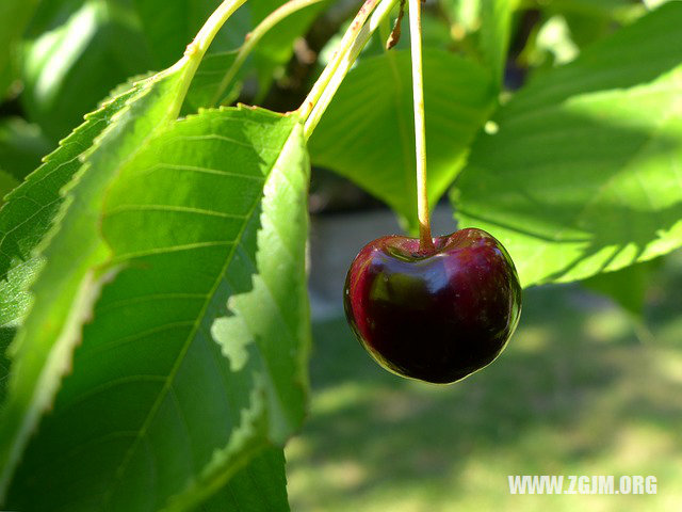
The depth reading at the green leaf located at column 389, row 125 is 23.7 centimetres.
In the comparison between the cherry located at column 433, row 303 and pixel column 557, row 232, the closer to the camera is the cherry located at column 433, row 303.
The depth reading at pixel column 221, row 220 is 15.8 centimetres.
